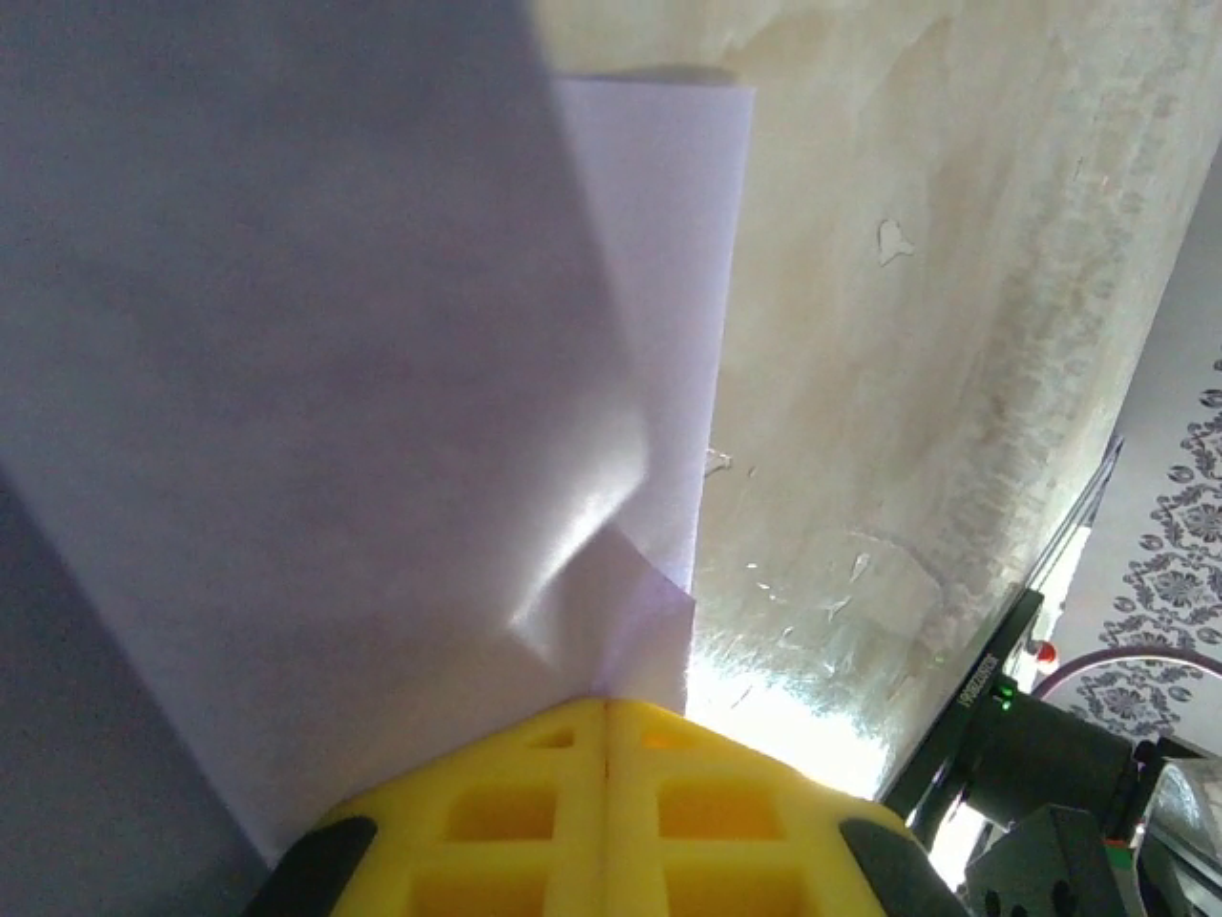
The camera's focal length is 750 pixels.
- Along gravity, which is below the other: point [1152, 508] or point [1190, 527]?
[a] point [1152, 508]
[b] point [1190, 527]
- [a]
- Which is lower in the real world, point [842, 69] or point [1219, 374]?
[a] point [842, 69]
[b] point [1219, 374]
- [a]
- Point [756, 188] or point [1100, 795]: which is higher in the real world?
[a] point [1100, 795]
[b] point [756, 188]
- [a]
